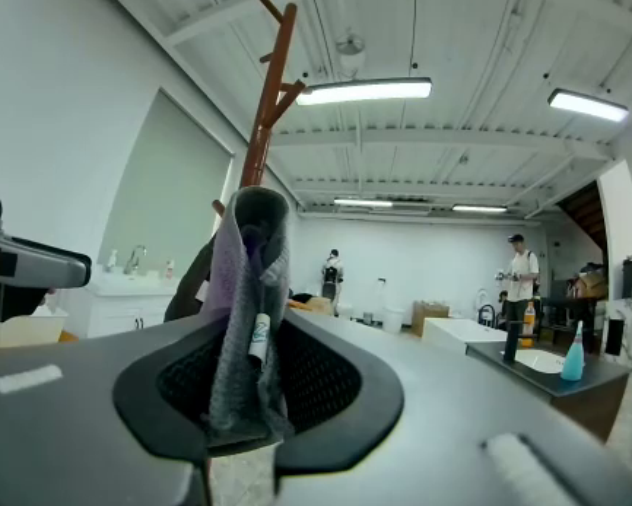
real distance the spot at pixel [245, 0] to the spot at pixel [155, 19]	79.4cm
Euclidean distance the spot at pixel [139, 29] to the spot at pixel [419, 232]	547.6cm
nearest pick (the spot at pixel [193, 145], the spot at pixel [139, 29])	The spot at pixel [139, 29]
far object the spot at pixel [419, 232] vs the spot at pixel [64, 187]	The spot at pixel [419, 232]
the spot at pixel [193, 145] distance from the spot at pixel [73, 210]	136.6cm
